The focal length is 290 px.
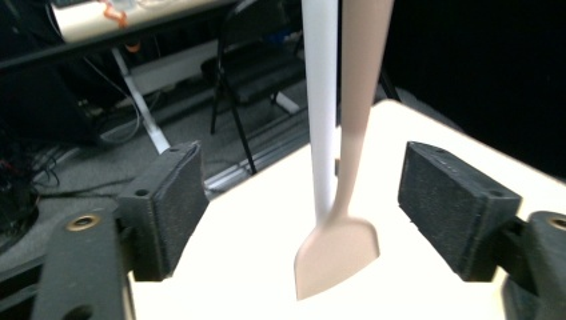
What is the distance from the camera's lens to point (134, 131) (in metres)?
1.713

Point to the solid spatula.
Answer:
(347, 200)

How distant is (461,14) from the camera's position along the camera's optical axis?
1.183 meters

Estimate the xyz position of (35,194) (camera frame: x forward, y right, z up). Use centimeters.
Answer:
(138.4, -119.1, -16.2)

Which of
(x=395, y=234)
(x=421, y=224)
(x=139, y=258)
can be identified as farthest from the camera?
(x=395, y=234)

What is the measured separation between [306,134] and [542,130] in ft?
3.315

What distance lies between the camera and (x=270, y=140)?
5.216ft

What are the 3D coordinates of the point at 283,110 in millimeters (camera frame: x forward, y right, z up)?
(1778, 6, 309)

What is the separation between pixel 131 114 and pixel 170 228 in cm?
203.9

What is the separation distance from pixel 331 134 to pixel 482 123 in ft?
4.761

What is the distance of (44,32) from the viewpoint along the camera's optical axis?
3.686 feet

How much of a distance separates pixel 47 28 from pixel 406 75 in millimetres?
1683

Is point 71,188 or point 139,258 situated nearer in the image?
point 139,258

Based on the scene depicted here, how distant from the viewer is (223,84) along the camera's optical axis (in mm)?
1170

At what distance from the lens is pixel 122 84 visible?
1654 mm

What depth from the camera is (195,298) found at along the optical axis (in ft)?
1.304

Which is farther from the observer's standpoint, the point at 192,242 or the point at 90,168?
the point at 90,168

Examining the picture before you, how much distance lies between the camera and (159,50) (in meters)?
1.562
